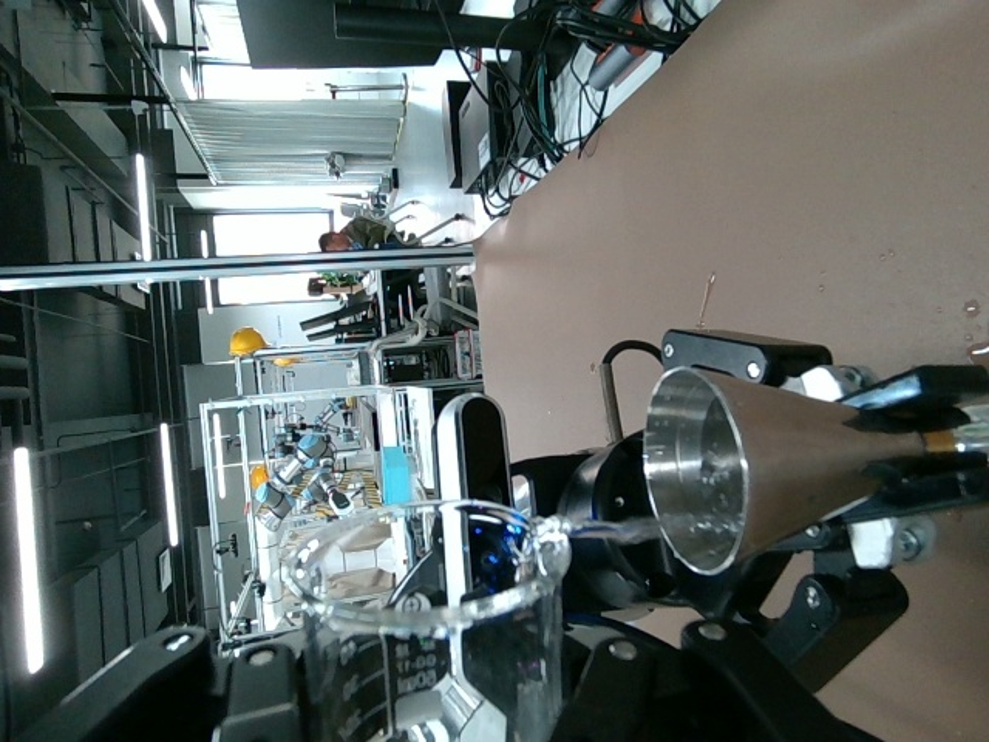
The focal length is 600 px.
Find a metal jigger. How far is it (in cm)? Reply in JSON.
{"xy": [750, 462], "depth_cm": 13.5}
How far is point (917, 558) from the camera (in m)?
0.151
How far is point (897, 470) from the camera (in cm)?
14.3
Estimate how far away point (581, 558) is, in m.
0.245
